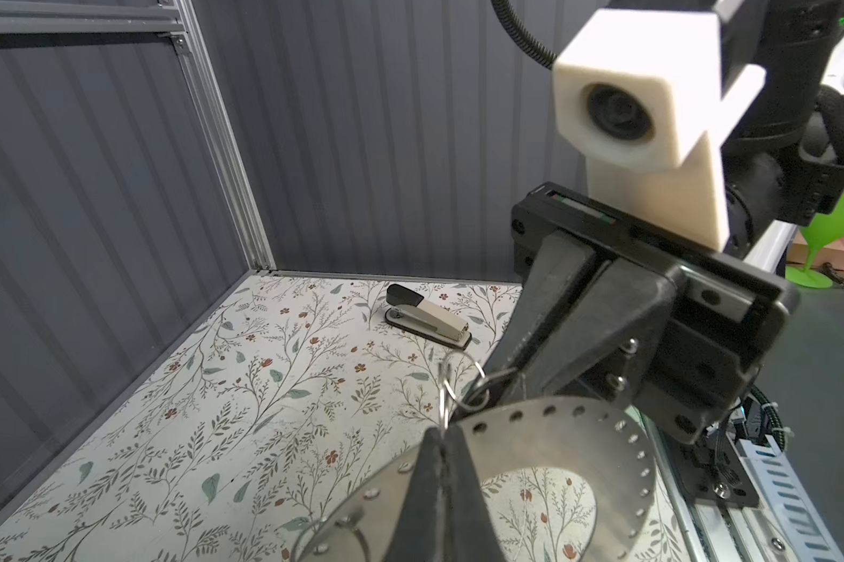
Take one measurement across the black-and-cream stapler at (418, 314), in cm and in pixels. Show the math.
Actual span ≈ 14.8 cm
Opposite edges: (386, 301), (471, 337)
Apparent span = √((471 - 386)² + (337 - 301)²) = 92 px
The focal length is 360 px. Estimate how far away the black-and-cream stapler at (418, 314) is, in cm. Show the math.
Distance = focal length · actual span / apparent span = 360 · 14.8 / 92 = 57.9 cm
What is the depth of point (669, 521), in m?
0.356
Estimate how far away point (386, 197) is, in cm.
72.4
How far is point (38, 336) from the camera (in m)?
0.449
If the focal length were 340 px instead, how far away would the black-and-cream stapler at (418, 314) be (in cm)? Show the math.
Distance = focal length · actual span / apparent span = 340 · 14.8 / 92 = 54.7 cm
